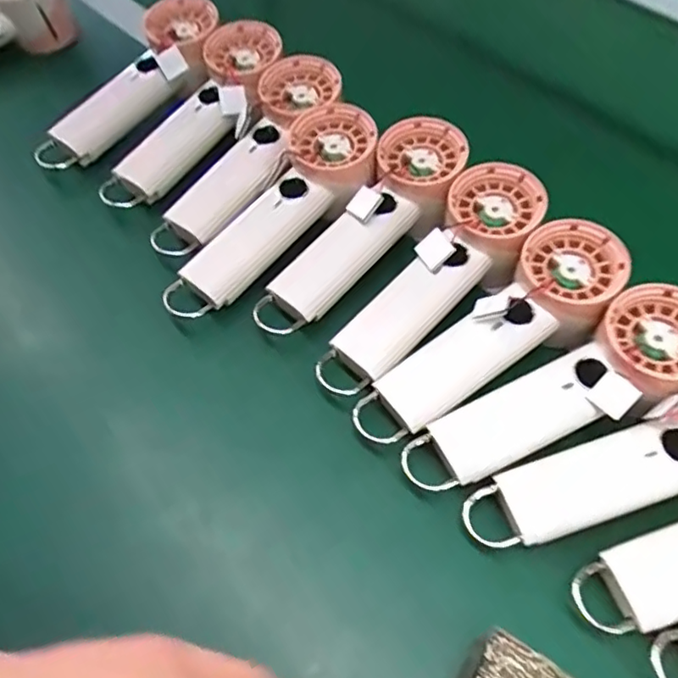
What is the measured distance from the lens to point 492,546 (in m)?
0.328

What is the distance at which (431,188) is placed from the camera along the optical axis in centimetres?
42.5

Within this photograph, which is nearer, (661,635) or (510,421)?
(661,635)

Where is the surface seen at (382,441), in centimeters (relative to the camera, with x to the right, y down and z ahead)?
(2.6, 6.1, 35.7)

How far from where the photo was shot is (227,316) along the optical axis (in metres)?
0.404

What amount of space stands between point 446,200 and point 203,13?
298 mm

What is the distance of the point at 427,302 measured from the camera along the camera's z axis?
1.289 ft

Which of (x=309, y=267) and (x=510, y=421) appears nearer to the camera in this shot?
(x=510, y=421)

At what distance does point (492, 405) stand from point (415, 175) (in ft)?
0.579

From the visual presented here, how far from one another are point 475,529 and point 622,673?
97 mm

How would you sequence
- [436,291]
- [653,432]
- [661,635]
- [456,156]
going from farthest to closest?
[456,156], [436,291], [653,432], [661,635]

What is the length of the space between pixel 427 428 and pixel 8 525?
91.9 centimetres

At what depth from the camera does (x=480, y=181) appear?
0.418m

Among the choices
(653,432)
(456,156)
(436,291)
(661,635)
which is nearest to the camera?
(661,635)

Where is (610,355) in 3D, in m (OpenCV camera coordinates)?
(0.158, 0.010, 0.352)

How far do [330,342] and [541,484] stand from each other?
14.9 centimetres

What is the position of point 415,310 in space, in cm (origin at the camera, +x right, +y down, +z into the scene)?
(4.9, -1.8, 39.1)

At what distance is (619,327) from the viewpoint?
1.184ft

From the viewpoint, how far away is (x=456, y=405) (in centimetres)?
36.1

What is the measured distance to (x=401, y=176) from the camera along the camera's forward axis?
423 millimetres

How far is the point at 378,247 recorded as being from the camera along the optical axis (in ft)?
1.375

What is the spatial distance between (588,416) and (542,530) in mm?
71

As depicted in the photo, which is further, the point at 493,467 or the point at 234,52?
the point at 234,52
